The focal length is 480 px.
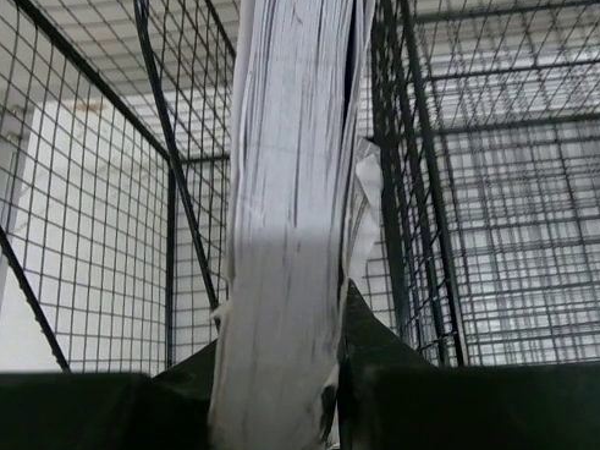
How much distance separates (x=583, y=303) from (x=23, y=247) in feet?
1.555

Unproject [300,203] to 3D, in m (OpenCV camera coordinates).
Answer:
(0.000, -0.003, 0.074)

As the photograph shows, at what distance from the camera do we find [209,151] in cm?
44.2

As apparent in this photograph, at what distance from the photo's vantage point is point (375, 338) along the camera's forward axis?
0.303 ft

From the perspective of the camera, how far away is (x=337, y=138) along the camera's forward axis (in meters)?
0.076

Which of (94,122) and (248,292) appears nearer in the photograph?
(248,292)

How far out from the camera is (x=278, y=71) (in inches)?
2.98

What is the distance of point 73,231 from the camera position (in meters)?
0.434

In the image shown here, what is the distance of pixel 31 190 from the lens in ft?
1.523

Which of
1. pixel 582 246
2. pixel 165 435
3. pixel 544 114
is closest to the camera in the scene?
pixel 165 435

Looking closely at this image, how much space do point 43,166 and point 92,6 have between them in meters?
0.178

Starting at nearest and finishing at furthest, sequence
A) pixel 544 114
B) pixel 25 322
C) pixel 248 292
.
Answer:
pixel 248 292
pixel 544 114
pixel 25 322

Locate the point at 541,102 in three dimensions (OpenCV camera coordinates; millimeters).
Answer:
(206, -105, 394)

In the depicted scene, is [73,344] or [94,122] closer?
[73,344]

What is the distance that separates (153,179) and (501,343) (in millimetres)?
320

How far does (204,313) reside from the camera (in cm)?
39.4

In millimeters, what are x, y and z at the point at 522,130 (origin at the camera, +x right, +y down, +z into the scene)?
(187, -80, 390)

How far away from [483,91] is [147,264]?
1.064 ft

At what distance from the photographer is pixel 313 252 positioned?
0.073m

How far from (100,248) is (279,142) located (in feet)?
1.291

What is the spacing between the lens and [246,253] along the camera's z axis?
0.072 meters

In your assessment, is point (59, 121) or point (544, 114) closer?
point (544, 114)

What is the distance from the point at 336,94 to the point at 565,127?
0.381 m
